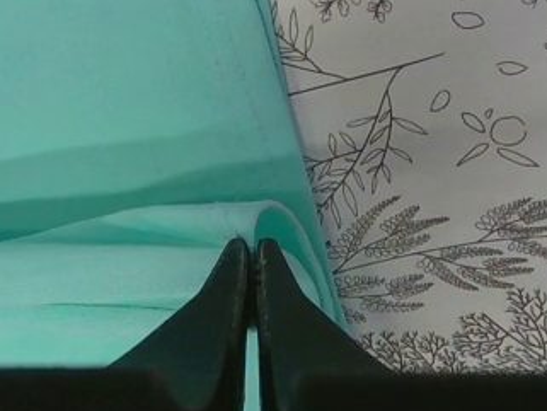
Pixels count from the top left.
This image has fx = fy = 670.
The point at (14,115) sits 19.8 centimeters from the camera.
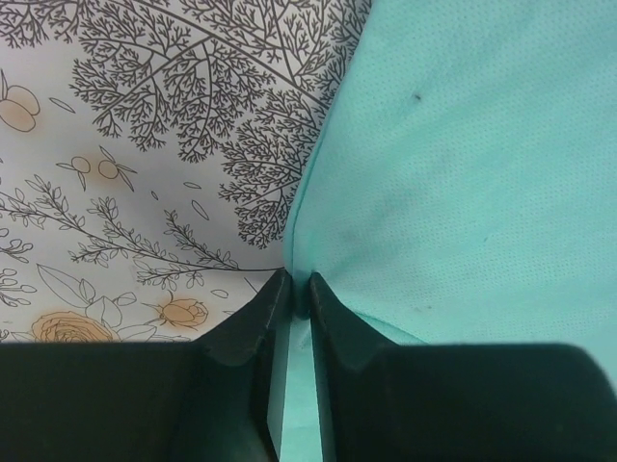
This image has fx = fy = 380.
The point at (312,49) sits 10.7 centimeters from the camera.
